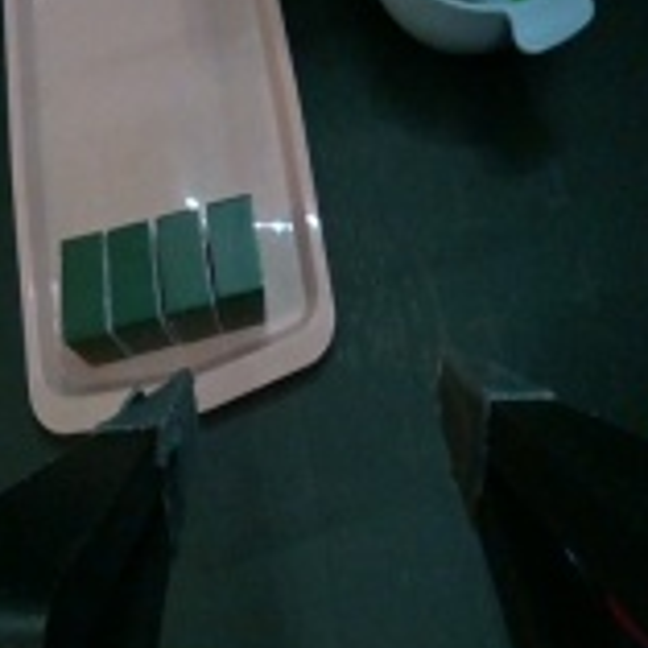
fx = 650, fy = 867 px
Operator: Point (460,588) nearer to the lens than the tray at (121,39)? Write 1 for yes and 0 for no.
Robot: 1
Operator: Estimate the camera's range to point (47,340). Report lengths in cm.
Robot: 31.1 cm
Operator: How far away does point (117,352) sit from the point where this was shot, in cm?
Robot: 30.5 cm
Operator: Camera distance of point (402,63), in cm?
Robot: 36.0 cm
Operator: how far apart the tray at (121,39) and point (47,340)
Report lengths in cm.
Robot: 13.6 cm
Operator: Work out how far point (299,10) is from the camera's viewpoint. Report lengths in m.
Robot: 0.367 m
